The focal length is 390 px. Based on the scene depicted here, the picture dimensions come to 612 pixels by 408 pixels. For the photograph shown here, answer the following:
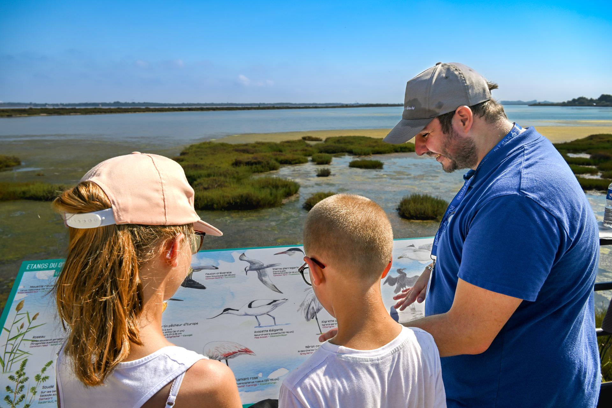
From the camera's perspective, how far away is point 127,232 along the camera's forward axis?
111 centimetres

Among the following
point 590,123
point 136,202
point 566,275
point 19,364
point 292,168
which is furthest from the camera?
point 590,123

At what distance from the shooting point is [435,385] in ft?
3.88

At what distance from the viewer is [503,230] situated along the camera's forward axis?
4.05 feet

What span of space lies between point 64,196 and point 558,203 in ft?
4.97

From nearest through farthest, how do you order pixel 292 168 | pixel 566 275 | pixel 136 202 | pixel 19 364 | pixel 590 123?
pixel 136 202 < pixel 566 275 < pixel 19 364 < pixel 292 168 < pixel 590 123

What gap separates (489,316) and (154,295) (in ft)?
3.63

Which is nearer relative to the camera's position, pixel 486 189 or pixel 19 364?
pixel 486 189

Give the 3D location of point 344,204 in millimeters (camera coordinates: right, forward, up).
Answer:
(126, 1276, -3)

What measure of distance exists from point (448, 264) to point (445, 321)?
33 cm

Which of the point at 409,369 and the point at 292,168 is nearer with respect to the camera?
the point at 409,369

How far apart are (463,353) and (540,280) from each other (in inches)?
14.9

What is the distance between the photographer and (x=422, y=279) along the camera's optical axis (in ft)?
7.19

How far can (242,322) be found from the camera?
8.16 ft

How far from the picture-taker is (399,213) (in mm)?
7027

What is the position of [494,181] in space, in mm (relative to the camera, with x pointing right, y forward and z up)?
(684, 1398, 80)

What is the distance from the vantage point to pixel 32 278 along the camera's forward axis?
8.73 ft

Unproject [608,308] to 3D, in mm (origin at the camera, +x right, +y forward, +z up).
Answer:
(1681, 2143, -582)

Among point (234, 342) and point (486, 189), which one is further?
point (234, 342)

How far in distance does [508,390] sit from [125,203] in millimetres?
1492

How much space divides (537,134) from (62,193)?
1.75 meters

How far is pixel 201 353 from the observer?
2.30 meters

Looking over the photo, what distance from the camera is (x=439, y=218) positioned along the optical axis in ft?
22.6
